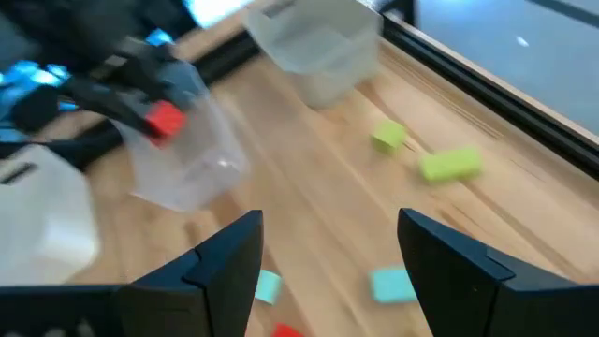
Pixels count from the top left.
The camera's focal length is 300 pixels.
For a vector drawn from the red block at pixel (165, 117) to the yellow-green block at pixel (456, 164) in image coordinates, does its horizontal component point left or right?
right
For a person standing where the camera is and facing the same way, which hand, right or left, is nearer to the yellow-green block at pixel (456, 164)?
right
